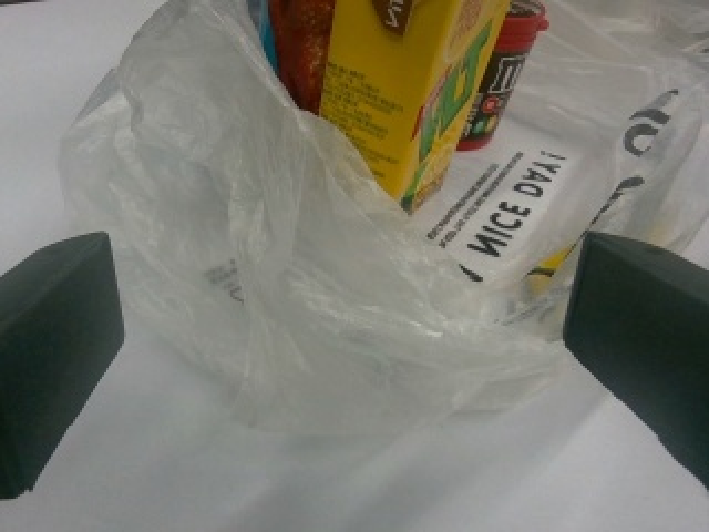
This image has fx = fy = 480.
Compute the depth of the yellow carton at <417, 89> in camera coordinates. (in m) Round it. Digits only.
0.17

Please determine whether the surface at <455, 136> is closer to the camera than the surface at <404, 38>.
nope

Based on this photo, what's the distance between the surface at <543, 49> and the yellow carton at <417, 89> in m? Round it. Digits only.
0.21

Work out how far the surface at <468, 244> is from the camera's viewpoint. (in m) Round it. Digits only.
0.23

